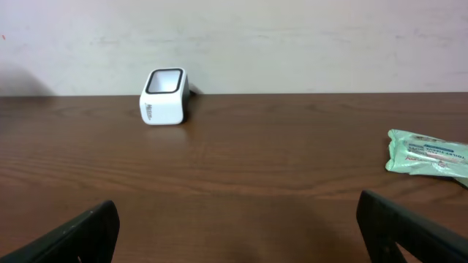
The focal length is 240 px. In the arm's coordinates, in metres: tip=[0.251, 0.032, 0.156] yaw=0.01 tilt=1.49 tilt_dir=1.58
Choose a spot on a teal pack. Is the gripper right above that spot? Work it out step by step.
Teal pack: pixel (426, 155)
Where the gripper would land: below the picture
Error right in the picture: about 0.259 m
Error up in the picture: about 0.199 m
Picture right, in the arm's axes = (cos(yaw), sin(yaw)) = (cos(0.01), sin(0.01)) = (1.000, 0.010)
Picture up, in the arm's axes = (-sin(yaw), cos(yaw)) = (-0.010, 1.000)
Move = error right * picture right + error up * picture up = 0.259 * (1.000, 0.010) + 0.199 * (-0.010, 1.000) = (0.257, 0.202) m
New position = tip + move = (0.251, 0.032) + (0.257, 0.202) = (0.508, 0.234) m
Distance to move = sqrt(0.257^2 + 0.202^2) = 0.327 m
Lined up (within 0.02 m)? 0.327 >= 0.02, so no
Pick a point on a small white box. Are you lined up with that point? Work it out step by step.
Small white box: pixel (164, 96)
Where the gripper would land: below the picture
Error right in the picture: about -0.137 m
Error up in the picture: about 0.371 m
Picture right, in the arm's axes = (cos(yaw), sin(yaw)) = (cos(0.01), sin(0.01)) = (1.000, 0.010)
Picture up, in the arm's axes = (-sin(yaw), cos(yaw)) = (-0.010, 1.000)
Move = error right * picture right + error up * picture up = -0.137 * (1.000, 0.010) + 0.371 * (-0.010, 1.000) = (-0.141, 0.370) m
New position = tip + move = (0.251, 0.032) + (-0.141, 0.370) = (0.110, 0.402) m
Distance to move = sqrt((-0.141)^2 + 0.370^2) = 0.396 m
Lined up (within 0.02 m)? 0.396 >= 0.02, so no
